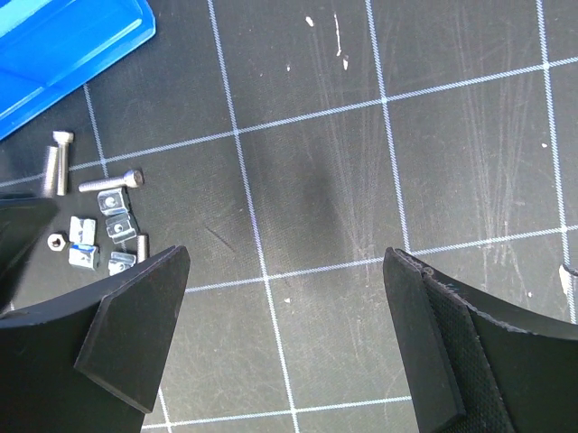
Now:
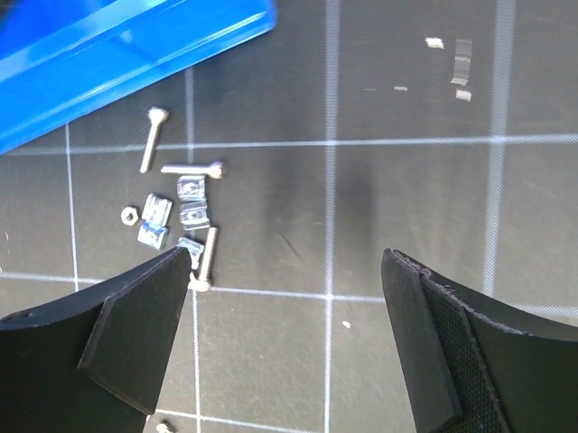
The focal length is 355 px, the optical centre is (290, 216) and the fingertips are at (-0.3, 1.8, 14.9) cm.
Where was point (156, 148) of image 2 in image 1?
[69, 169]
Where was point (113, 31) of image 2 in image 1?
out of view
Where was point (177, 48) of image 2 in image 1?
[67, 64]
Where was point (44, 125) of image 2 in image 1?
out of view
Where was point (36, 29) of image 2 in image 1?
out of view
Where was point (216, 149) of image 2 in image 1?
[128, 159]
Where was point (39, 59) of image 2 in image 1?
out of view
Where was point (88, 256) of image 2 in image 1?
[24, 292]
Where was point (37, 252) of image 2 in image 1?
out of view
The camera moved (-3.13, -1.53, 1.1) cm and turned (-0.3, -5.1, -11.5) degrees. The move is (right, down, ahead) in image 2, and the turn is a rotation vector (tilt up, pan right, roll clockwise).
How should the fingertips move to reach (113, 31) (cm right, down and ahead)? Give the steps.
Match in image 1: out of view, so can't triangulate
Estimated depth ~ 17.9 cm
Right of the camera ~ -9.1 cm
Down from the camera ~ -9.5 cm
Offset = (right, down, depth) - fingertips = (-9.1, -9.5, 17.9) - (-0.3, 1.8, 14.9) = (-8.8, -11.3, 3.0) cm
Would the fingertips close on that exact spot? no
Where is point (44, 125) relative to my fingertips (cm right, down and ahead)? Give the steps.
Match in image 1: out of view, so can't triangulate
Estimated depth ~ 27.2 cm
Right of the camera ~ -19.1 cm
Down from the camera ~ -7.0 cm
Offset = (right, down, depth) - fingertips = (-19.1, -7.0, 27.2) - (-0.3, 1.8, 14.9) = (-18.8, -8.8, 12.3) cm
Would the fingertips close on that exact spot? no
